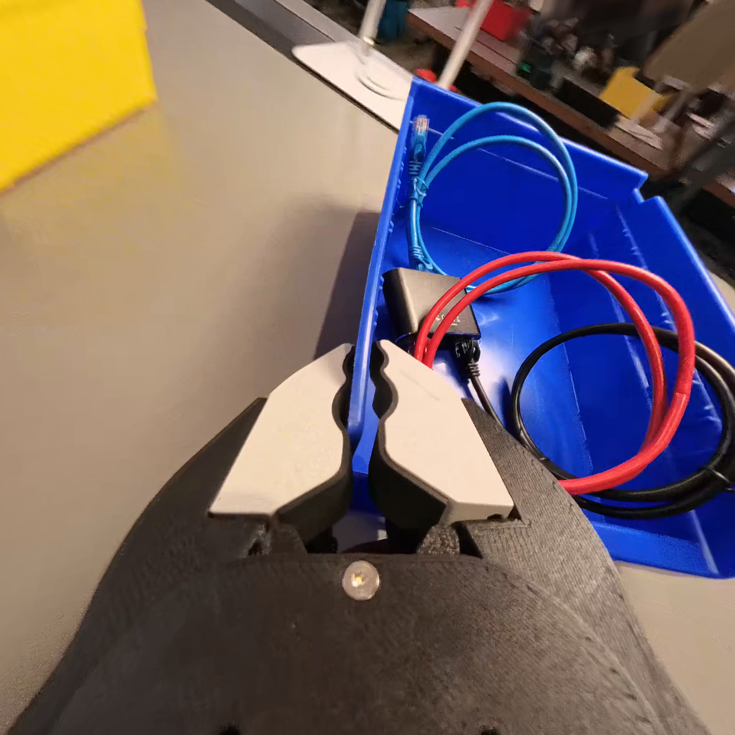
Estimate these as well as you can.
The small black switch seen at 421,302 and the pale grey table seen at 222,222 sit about 0.18 metres from each other.
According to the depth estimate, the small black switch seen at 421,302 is 0.21 metres from the camera.
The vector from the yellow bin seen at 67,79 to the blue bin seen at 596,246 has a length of 0.43 metres.
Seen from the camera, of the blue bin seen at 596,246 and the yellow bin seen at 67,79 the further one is the blue bin.
